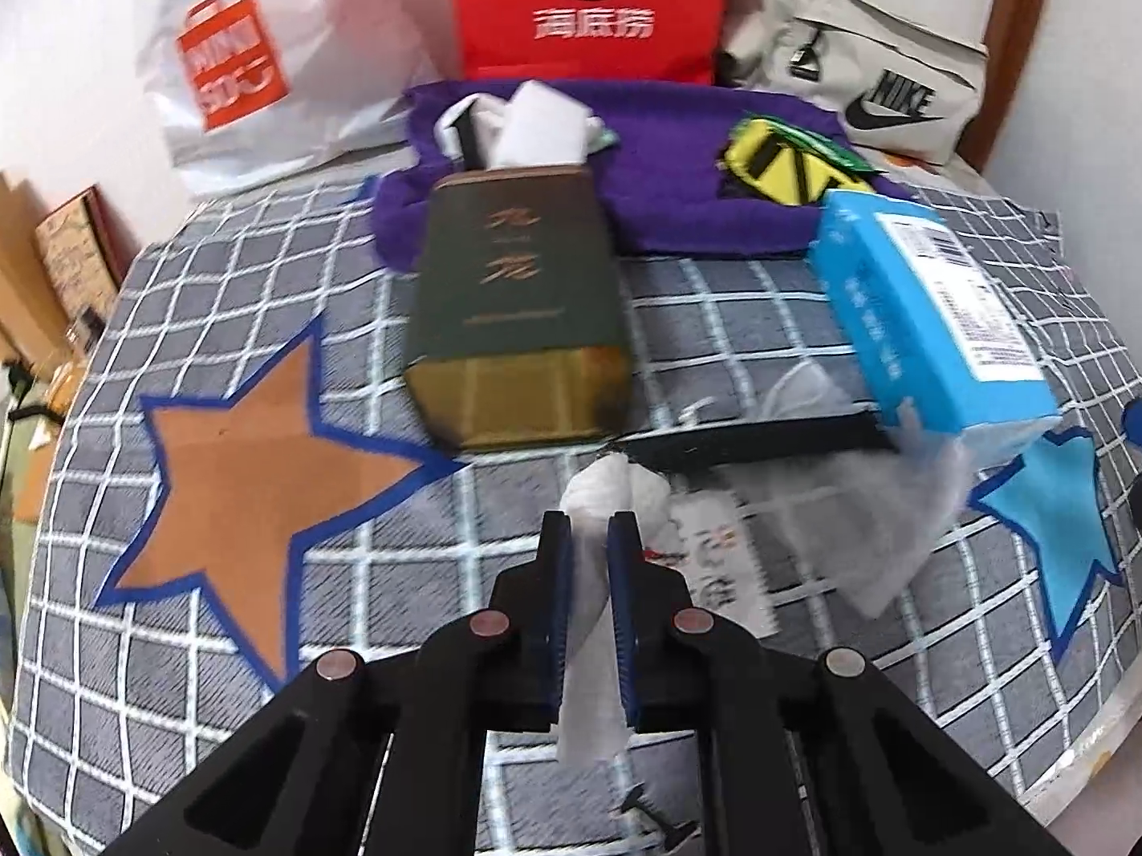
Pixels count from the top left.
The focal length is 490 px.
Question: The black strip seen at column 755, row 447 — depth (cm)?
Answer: 19.7 cm

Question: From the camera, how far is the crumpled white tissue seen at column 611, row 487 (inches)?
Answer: 5.2 in

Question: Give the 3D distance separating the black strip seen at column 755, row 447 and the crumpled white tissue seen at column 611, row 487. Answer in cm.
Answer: 9.1 cm

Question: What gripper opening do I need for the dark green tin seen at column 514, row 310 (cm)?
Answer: 7.5 cm

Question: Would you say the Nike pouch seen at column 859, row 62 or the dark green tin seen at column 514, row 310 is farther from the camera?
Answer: the Nike pouch

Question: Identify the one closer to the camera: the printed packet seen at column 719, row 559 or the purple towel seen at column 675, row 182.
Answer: the printed packet

